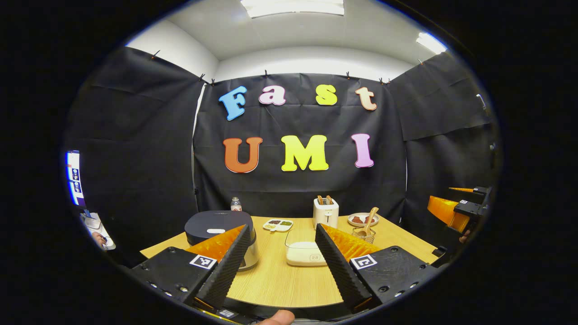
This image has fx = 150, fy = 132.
(1) distance from camera to the point at (326, 87)? Report lengths in centimetres. A rough figure will do. Number only.
Solution: 100
(2) The point at (328, 255) or the point at (400, 132), which one's closer?
Solution: point at (328, 255)
(3) In this picture, how far from the camera is the point at (282, 114)? Report lengths in centimetres. A rough figure will do. Number only.
Solution: 104
